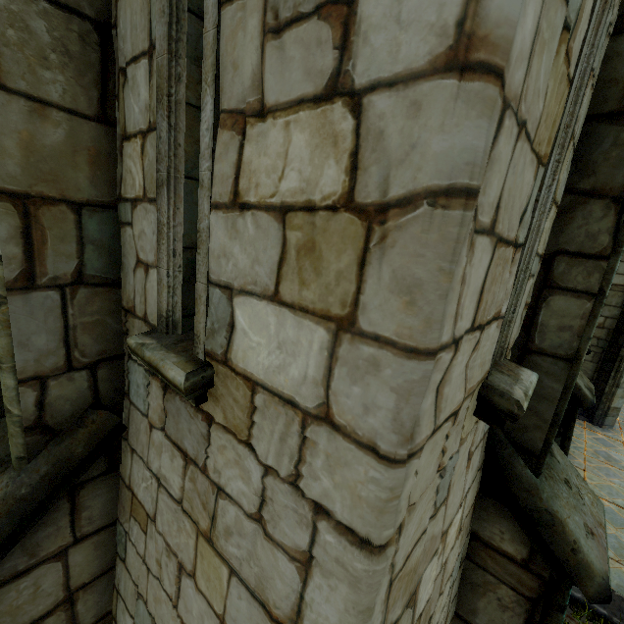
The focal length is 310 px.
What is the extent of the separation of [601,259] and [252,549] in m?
2.10

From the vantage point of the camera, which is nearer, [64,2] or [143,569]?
[64,2]

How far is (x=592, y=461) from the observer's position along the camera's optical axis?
9940mm

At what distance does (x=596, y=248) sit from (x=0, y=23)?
274 cm

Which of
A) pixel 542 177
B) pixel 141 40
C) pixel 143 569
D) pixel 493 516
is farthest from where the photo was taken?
pixel 493 516

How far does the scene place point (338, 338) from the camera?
758 millimetres

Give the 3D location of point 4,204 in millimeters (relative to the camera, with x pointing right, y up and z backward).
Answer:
(-1227, 429, -1252)

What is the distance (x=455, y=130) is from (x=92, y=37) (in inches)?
64.6

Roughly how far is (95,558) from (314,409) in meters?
2.11

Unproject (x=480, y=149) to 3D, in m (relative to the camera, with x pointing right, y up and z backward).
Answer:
(0.30, 0.29, -0.55)

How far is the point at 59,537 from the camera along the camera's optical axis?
1.73 metres

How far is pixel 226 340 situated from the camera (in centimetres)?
107

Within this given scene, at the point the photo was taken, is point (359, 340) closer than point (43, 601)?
Yes

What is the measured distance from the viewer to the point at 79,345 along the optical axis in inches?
61.6

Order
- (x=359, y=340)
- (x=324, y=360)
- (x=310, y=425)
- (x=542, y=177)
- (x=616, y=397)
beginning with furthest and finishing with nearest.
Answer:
(x=616, y=397), (x=542, y=177), (x=310, y=425), (x=324, y=360), (x=359, y=340)

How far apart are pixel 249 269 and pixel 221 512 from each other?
95 cm

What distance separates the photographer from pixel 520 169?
821 millimetres

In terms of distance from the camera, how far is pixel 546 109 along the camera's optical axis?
2.85ft

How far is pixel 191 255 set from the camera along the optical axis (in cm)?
131

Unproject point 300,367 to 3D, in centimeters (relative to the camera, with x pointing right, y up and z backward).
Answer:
(-3, -15, -86)

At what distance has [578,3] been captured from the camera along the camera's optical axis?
33.0 inches

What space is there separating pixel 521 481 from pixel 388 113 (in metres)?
2.17
